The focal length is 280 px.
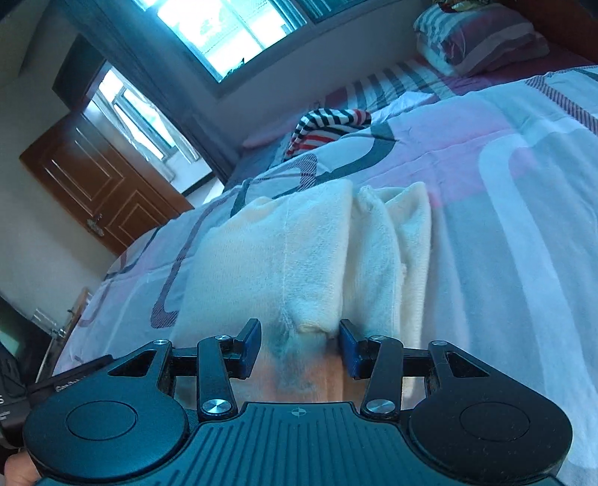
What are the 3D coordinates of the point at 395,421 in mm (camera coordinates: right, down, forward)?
(22, 37, 53)

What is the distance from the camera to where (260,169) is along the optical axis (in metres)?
1.329

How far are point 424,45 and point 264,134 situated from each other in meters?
1.087

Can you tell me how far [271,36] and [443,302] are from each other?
7.125 feet

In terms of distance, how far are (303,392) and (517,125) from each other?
0.286 meters

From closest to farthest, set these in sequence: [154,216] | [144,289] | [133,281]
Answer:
[144,289] < [133,281] < [154,216]

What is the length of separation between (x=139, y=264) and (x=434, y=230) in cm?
57.0

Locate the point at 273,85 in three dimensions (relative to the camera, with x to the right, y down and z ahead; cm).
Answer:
(-16.1, -113.6, 158.1)

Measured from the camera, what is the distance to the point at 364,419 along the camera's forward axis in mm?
53

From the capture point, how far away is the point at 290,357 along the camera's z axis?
0.134m

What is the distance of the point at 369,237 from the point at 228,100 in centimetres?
194.9

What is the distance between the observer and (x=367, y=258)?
16.0 cm

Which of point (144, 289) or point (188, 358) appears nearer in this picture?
point (188, 358)

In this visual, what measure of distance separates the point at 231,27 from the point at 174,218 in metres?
1.839

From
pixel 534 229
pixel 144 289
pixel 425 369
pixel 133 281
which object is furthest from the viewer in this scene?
pixel 133 281

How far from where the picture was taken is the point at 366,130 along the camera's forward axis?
0.332 metres

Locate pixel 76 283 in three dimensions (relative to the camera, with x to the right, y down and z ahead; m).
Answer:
(-1.810, 0.203, 1.744)

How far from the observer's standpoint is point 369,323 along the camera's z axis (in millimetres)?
134

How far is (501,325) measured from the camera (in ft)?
0.372

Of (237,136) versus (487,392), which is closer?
(487,392)

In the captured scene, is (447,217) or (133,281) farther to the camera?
(133,281)

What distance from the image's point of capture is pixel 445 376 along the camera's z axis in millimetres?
64

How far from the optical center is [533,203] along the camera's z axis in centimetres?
13.7
